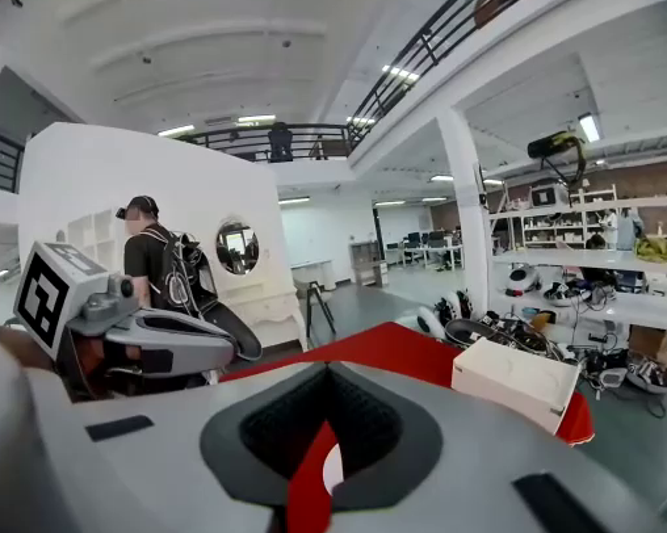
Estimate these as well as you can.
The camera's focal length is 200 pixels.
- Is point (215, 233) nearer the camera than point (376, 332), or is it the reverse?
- Point (376, 332)
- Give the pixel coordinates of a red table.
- (374, 347)
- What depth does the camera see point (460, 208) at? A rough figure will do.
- About 1.9m
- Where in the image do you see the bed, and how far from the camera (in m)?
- Can't see any bed
